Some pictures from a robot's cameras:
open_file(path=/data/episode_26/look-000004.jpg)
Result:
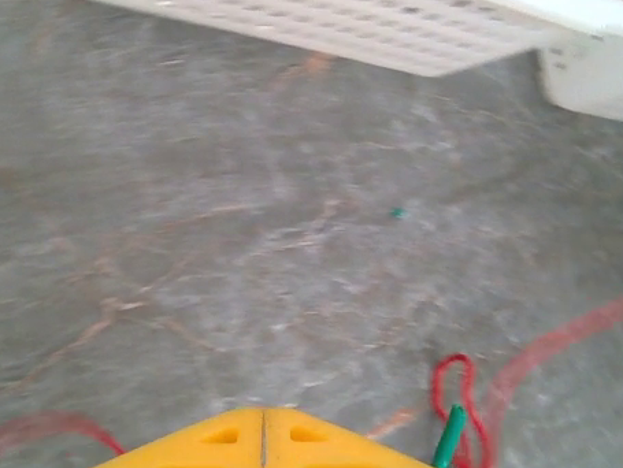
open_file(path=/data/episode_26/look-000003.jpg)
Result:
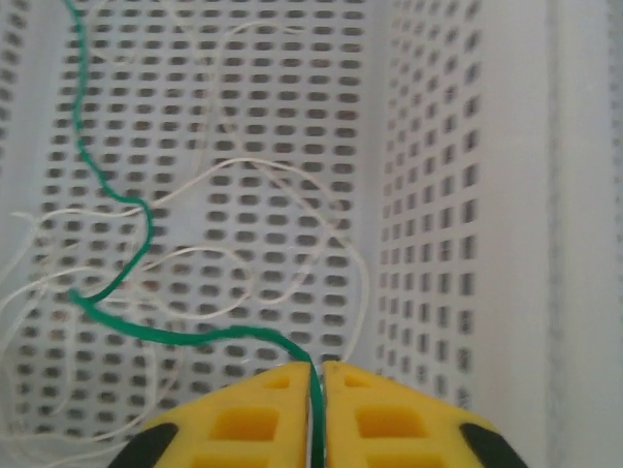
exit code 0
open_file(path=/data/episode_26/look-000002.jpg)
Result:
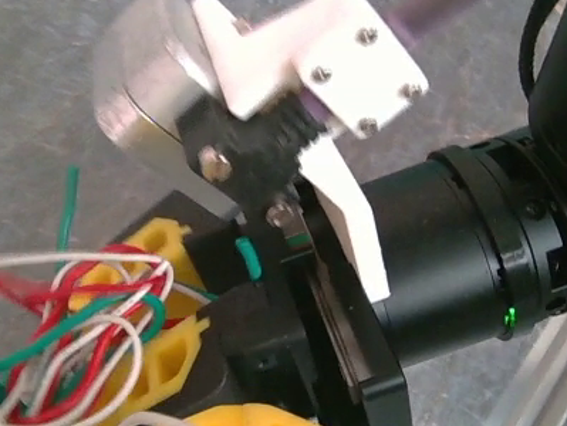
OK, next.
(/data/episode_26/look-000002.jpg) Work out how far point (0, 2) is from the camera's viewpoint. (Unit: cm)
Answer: Estimated at 28.0 cm.
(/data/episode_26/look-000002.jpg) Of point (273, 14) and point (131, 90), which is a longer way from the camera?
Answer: Point (273, 14) is more distant.
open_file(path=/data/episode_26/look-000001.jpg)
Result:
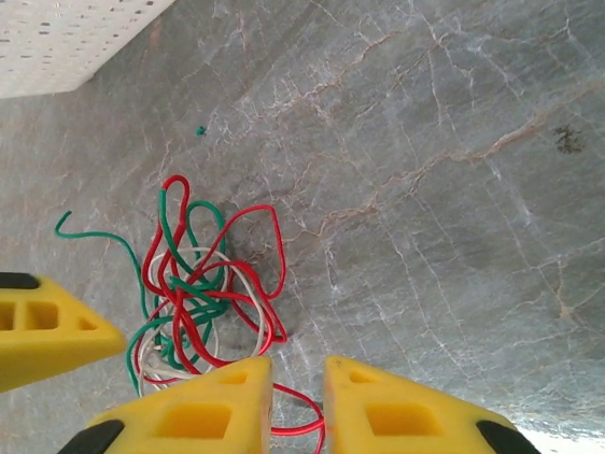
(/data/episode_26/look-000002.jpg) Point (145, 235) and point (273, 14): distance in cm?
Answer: That's roughly 23.5 cm.
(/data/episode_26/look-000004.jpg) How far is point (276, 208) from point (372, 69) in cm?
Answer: About 10.0 cm apart.
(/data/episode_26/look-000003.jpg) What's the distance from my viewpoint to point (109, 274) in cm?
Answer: I'd say 21.0 cm.
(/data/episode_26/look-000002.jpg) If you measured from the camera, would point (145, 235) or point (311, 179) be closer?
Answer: Point (311, 179) is the nearer one.
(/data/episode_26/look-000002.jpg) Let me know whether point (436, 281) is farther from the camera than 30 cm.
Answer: No
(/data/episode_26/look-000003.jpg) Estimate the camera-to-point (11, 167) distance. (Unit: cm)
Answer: Close to 21.5 cm.
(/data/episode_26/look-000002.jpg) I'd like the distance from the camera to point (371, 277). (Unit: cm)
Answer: Its depth is about 14.1 cm.
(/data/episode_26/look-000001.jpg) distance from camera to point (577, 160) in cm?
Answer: Its depth is about 11.7 cm.
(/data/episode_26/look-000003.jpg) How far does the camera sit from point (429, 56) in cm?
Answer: It's about 15.0 cm away.
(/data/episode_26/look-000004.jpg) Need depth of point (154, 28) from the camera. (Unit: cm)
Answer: I'd say 22.1 cm.
